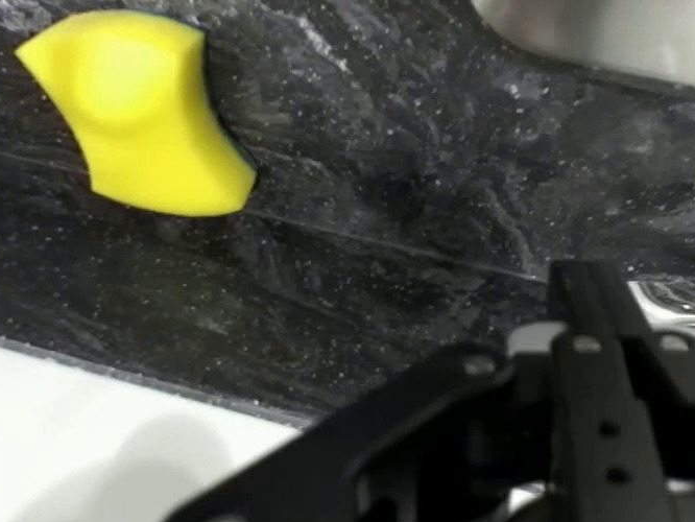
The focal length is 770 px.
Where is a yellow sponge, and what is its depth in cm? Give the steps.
Position in the image: (144, 116)
Edge pixels: (90, 11), (206, 216)
Apparent size = sqrt((206 - 90)**2 + (216 - 11)**2) = 236 px
Real size ~ 10.0 cm
Distance = focal length * real size / apparent size = 770 * 10.0 / 236 = 32.6 cm
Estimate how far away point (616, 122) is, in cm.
29.9
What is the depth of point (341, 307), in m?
0.359
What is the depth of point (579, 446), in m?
0.094
